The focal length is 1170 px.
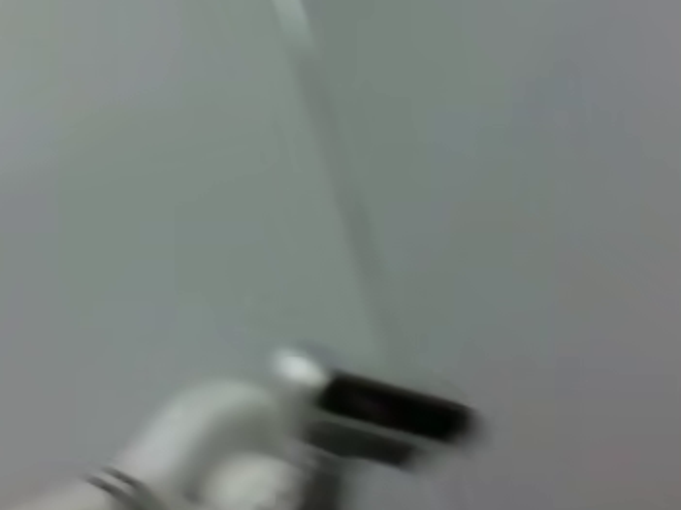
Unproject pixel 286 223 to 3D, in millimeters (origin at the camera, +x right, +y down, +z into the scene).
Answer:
(-33, -19, 716)

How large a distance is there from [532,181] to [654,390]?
0.486 feet

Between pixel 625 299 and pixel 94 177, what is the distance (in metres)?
0.336

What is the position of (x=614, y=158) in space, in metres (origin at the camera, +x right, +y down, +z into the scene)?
(0.177, -0.063, 0.763)

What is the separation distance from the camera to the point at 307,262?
710 mm

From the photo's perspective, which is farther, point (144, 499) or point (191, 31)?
point (191, 31)

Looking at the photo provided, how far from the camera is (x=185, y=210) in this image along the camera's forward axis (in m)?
0.710

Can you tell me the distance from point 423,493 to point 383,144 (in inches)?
8.52

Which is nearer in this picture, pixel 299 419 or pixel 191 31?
pixel 299 419

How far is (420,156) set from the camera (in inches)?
29.24

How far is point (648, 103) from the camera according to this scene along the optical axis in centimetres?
78.0

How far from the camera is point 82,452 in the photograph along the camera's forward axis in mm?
659

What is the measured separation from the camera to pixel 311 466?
0.549 meters

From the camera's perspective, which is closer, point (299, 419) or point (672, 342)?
point (299, 419)

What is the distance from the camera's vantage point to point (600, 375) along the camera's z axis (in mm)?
717

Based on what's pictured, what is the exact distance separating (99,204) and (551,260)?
28.0 cm

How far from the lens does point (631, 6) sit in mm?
801

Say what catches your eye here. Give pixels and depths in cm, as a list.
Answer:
- white arm segment [173, 495]: 55.7 cm
